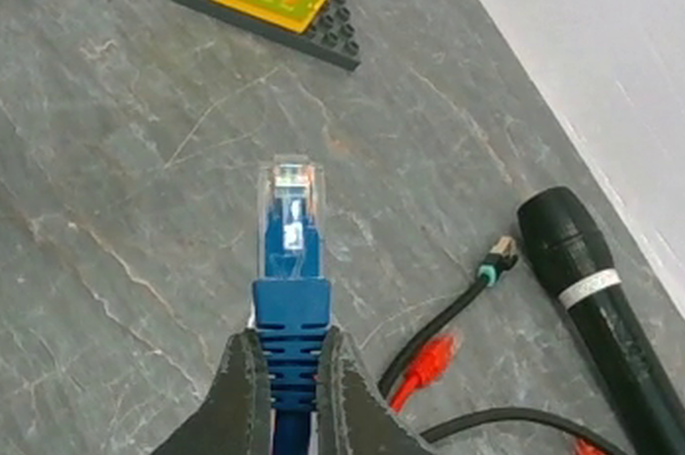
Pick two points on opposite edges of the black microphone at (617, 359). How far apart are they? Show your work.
Real span ≈ 3.5 cm
Edge pixels: (594, 371), (651, 343)
Span in pixels = √((651 - 594)² + (371 - 343)²) = 64 px
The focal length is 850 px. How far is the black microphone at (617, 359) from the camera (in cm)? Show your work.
Distance from the camera = focal length · real span / span in pixels = 850 · 3.5 / 64 = 46.5 cm
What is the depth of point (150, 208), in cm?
37.8
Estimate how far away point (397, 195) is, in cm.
49.2
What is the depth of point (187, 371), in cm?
34.1
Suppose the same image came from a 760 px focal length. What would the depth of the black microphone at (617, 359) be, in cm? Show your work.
Distance from the camera = focal length · real span / span in pixels = 760 · 3.5 / 64 = 41.6 cm
